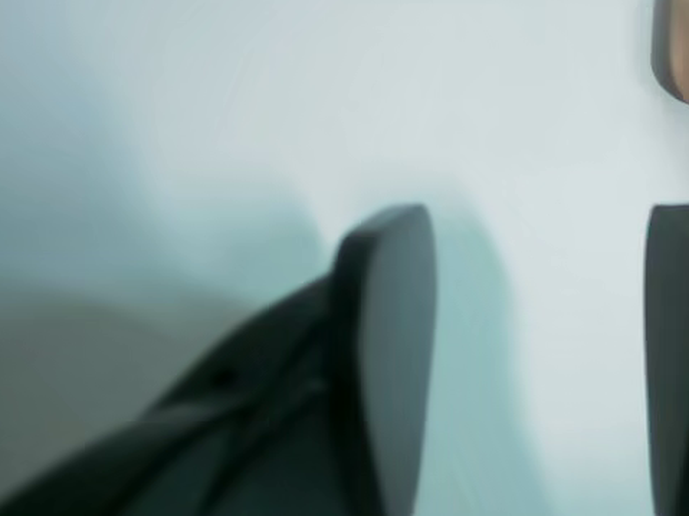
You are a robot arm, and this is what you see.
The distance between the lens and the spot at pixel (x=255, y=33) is 22.8 cm.
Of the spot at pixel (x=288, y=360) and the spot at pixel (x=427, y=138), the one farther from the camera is the spot at pixel (x=427, y=138).
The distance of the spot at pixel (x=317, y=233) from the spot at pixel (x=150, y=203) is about 4.2 cm.
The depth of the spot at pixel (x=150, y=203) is 20.9 cm.
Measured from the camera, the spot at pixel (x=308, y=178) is 20.4 cm away.
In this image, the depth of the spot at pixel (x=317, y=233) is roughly 19.7 cm.
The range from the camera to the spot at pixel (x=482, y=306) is 17.9 cm.
